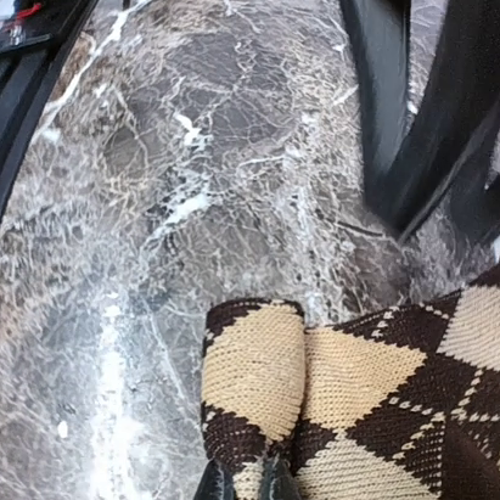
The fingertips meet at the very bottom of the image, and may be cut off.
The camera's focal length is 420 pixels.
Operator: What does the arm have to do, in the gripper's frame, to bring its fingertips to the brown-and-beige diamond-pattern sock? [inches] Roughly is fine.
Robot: right by 2 inches, up by 0 inches, forward by 0 inches
